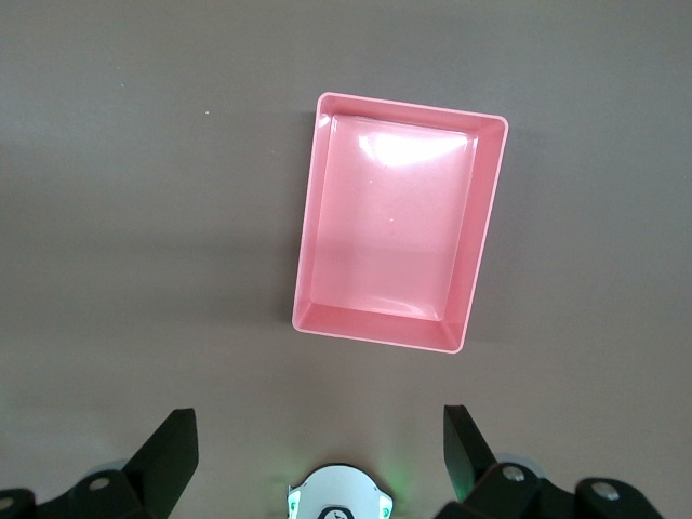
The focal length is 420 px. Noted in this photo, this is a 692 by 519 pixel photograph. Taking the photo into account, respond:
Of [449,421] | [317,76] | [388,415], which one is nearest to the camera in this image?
[449,421]

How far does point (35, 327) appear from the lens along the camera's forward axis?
724 millimetres

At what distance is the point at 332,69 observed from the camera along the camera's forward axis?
0.605 meters

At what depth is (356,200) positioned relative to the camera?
64.6cm

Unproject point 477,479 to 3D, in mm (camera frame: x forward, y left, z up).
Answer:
(113, -35, -60)

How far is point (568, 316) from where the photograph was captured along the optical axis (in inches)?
26.24

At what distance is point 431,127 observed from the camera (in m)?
0.612

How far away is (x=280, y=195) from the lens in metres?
0.650

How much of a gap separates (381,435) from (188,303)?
1.320 feet

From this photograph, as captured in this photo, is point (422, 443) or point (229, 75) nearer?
point (229, 75)

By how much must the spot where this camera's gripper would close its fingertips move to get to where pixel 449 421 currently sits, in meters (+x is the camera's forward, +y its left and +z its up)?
(-0.027, -0.044, 0.007)

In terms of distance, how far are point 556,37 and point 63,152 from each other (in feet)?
2.484

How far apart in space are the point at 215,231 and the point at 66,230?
252mm

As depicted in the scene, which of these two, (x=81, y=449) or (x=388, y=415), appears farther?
(x=81, y=449)

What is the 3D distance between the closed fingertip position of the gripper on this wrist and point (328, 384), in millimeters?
573

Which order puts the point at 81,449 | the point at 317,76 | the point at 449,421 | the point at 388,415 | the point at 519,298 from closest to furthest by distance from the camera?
the point at 449,421 → the point at 317,76 → the point at 519,298 → the point at 388,415 → the point at 81,449

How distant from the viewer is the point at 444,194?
63.6cm

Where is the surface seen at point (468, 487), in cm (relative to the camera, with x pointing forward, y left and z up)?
(11.8, -3.4, -6.4)

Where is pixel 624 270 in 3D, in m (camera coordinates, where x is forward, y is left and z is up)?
(0.645, -0.429, -0.015)

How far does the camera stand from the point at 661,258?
25.12 inches

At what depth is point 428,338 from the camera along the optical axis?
2.039 ft

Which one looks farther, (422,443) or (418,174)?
(422,443)

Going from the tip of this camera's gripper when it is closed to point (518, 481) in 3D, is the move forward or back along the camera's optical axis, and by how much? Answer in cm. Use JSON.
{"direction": "back", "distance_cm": 6.4}

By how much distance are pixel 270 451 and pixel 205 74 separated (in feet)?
2.100

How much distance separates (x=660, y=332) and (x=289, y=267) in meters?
0.604

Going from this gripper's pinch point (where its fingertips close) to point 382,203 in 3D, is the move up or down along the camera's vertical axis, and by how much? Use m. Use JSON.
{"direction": "up", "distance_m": 0.148}

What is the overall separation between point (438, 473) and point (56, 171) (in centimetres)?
81.9
